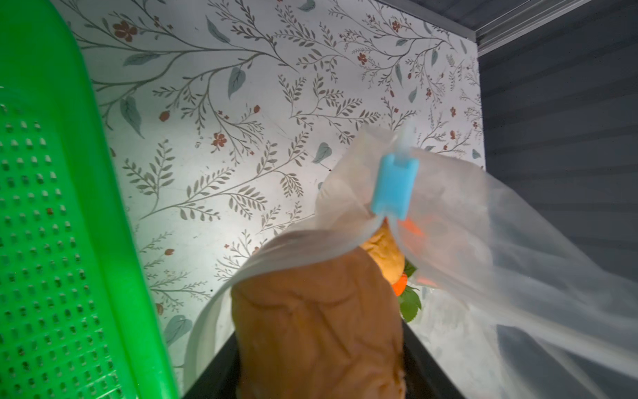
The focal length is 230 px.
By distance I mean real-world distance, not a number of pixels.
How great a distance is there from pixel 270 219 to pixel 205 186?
7.2cm

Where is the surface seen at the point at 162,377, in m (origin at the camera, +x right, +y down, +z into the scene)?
(-0.084, 0.089, 0.126)

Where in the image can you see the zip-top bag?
(493, 258)

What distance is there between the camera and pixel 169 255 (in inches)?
8.27

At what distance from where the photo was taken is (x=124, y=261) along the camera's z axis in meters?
0.119

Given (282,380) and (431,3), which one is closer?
(282,380)

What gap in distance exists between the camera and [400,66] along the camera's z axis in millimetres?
356

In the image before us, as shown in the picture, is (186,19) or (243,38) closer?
(186,19)

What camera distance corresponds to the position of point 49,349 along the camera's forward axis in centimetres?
17.1

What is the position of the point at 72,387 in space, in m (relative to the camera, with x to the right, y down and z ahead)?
(-0.184, 0.130, 0.176)

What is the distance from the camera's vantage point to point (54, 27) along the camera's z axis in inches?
4.23

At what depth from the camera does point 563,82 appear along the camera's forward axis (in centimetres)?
41.6

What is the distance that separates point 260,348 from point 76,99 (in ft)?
0.448

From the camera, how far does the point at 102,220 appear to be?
11.6 centimetres

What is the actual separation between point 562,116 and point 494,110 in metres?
0.115

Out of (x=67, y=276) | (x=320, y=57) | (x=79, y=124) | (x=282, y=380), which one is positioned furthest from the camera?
(x=320, y=57)

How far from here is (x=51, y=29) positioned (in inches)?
4.22

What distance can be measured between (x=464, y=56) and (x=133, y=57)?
1.698ft
